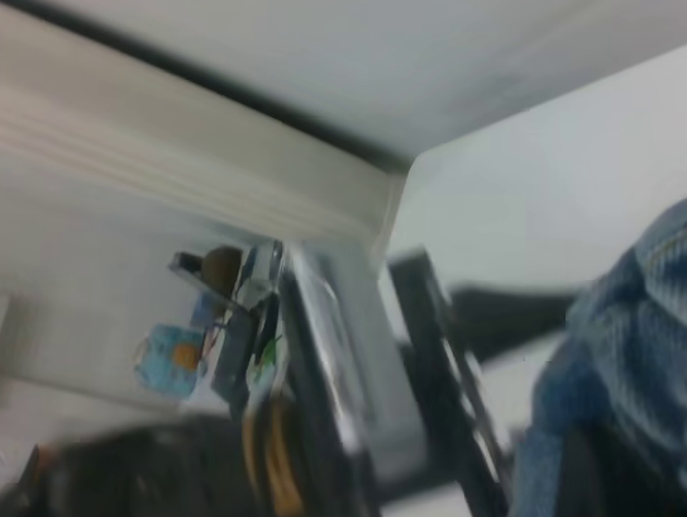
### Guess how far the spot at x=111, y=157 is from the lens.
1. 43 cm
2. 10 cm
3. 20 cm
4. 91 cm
4

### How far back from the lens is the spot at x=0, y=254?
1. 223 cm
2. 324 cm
1

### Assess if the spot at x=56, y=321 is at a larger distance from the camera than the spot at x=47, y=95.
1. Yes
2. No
1

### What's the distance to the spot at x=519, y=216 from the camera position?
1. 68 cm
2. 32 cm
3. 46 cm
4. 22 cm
1

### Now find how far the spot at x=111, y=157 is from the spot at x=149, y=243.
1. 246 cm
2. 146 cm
2

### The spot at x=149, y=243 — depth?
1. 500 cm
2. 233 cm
2

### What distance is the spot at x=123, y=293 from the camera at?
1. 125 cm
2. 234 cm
2

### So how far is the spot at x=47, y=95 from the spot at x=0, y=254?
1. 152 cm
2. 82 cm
1

